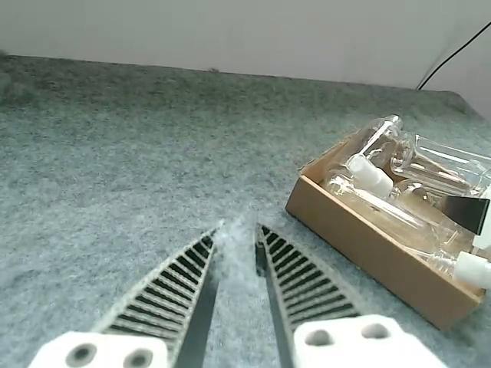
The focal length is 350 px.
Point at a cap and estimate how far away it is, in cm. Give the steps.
Position in the image: (370, 176)
Opposite edges: (348, 161), (389, 194)
Size in pixels = sqrt((389 - 348)^2 + (194 - 161)^2) = 53 px
True size: about 4.7 cm
Depth = focal length * true size / size in pixels = 350 * 4.7 / 53 = 31.0 cm
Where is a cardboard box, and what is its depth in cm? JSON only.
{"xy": [443, 300], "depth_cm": 24.3}
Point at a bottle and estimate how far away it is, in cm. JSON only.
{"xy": [454, 176], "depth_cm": 33.2}
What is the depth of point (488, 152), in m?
0.516
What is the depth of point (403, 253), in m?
0.252
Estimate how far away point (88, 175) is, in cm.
27.7
